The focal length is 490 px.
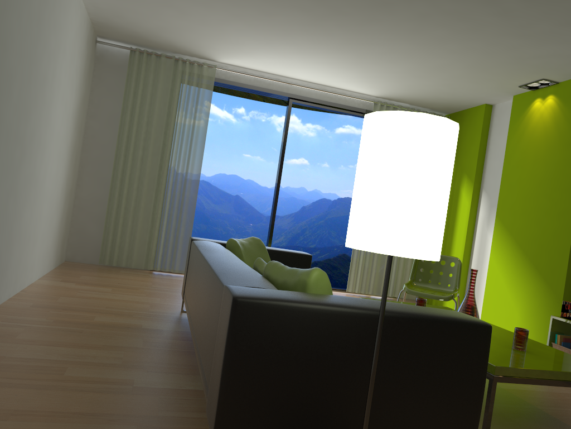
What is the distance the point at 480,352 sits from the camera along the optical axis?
1857mm

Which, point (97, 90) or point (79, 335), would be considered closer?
point (79, 335)

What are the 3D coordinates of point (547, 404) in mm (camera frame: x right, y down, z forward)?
(1607, 1166, 3035)

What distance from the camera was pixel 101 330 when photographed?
3.20 metres

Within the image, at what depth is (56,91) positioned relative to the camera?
4.19m

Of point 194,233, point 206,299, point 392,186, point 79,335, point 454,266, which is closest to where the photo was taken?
point 392,186

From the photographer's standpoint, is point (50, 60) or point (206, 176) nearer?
point (50, 60)

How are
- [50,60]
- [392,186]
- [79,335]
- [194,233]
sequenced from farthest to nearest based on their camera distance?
[194,233], [50,60], [79,335], [392,186]

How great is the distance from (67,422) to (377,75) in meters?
4.80

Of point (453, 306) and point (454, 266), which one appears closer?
point (454, 266)

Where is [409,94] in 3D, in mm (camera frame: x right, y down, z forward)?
(1551, -1502, 6181)

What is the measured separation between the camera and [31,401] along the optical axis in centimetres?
204

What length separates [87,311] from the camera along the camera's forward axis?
3.65m

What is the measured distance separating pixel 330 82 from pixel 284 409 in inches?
200

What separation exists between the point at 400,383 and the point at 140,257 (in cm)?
465

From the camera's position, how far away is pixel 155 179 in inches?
232

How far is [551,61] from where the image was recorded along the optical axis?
14.6 feet

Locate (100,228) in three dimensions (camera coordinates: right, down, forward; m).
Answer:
(-2.21, 0.17, 5.90)

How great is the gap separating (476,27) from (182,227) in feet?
12.5

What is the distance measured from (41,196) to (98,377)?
2.34m

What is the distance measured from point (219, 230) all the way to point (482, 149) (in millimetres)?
7635

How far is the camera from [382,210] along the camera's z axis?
1.36 metres

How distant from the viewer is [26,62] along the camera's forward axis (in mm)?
3259
